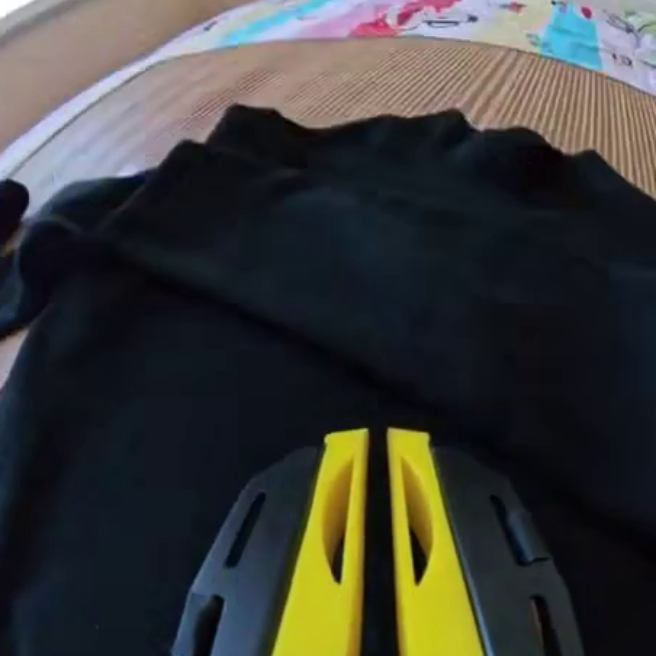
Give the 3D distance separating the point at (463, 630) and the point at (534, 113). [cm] 51.8
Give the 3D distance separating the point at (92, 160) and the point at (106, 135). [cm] 8.8
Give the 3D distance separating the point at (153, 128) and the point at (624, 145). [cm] 61.1
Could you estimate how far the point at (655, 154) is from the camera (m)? 0.359
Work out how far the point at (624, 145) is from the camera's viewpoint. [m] 0.367
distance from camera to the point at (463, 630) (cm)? 5.4
